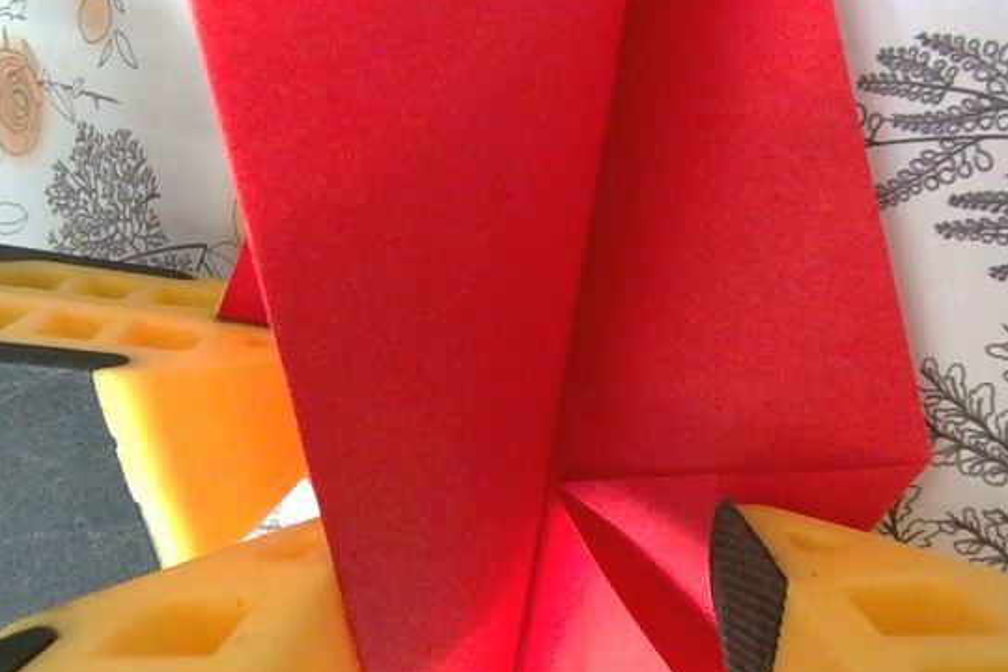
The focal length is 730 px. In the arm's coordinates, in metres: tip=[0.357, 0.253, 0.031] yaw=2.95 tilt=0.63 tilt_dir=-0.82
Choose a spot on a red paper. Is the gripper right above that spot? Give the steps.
Red paper: at (447, 2)
Where the gripper would land: (593, 505)
Error right in the picture ≈ 0.004 m
Error up in the picture ≈ 0.062 m
Picture right, in the arm's axes = (cos(yaw), sin(yaw)) = (cos(2.95), sin(2.95)) = (-0.982, 0.190)
Picture up, in the arm's axes = (-sin(yaw), cos(yaw)) = (-0.190, -0.982)
Move = error right × picture right + error up × picture up = 0.004 × (-0.982, 0.190) + 0.062 × (-0.190, -0.982) = (-0.016, -0.060) m
Goal = tip + move = (0.357, 0.253) + (-0.016, -0.060) = (0.341, 0.193) m
Distance to move = √((-0.016)² + (-0.060)²) = 0.062 m
Lined up (within 0.02 m)? 0.062 ≥ 0.02, so no
